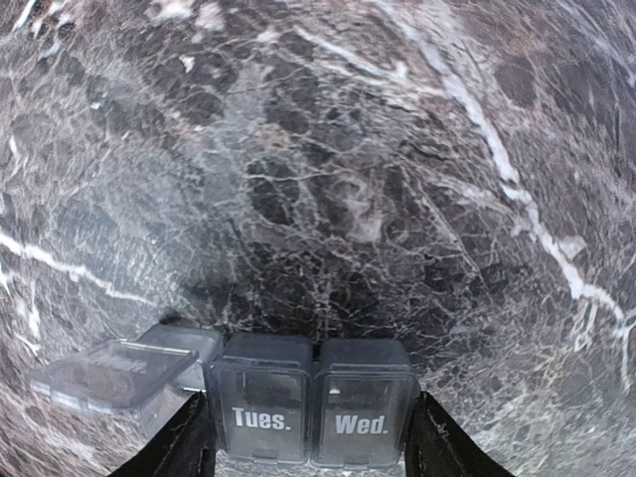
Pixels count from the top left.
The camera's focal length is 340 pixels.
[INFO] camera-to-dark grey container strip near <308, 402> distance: 8.4 cm
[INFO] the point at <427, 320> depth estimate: 10.2 cm
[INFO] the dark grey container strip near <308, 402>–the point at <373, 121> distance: 7.9 cm
